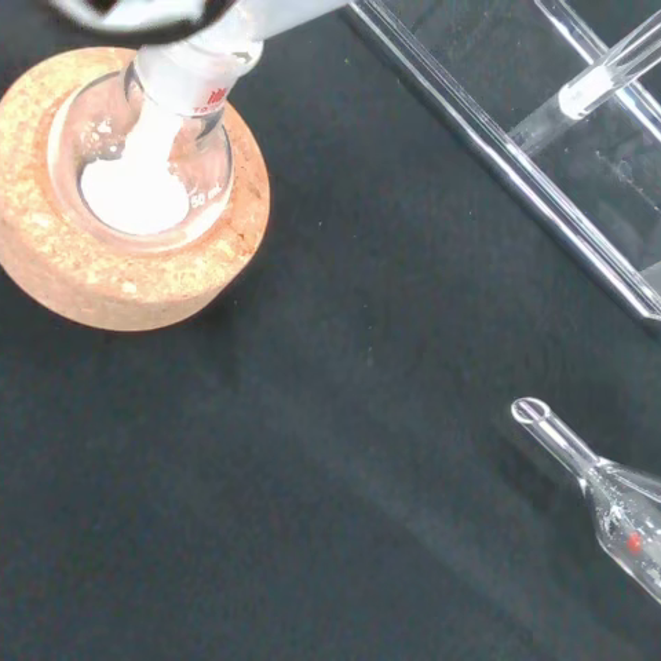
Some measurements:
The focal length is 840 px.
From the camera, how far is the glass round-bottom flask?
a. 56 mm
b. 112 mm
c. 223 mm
c.
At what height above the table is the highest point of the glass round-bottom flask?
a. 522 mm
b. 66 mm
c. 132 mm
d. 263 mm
b.
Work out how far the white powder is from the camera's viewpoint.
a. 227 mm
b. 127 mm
a.
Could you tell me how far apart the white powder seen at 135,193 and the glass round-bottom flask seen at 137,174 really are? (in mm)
6 mm.
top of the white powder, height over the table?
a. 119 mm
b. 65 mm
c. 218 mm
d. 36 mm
b.
